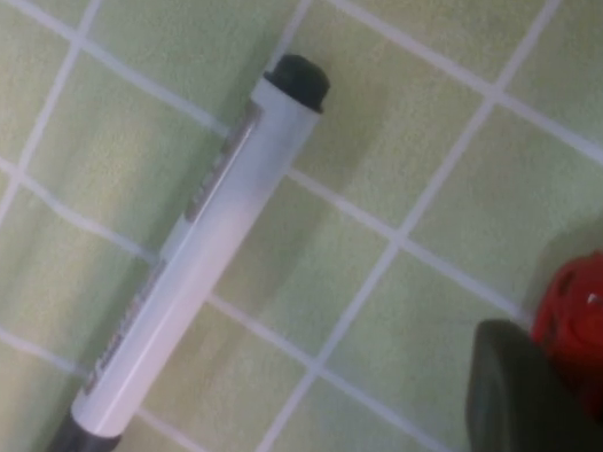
Could you estimate how far the marker located at (x=193, y=287) is from the camera? Answer in centimetres. A rough figure will do. 17 cm
Is pixel (x=582, y=449) at less than 5 cm from the camera? No
Checking: how far is pixel (x=466, y=18) from my camera right now? Answer in centimetres. A rough figure will do. 16 cm
How far is pixel (x=284, y=220) from where the picture was taken? Answer in centimetres. A rough figure will do. 18 cm
What distance separates pixel (x=61, y=337) from the camera? Answer in centimetres. A rough figure will do. 20 cm
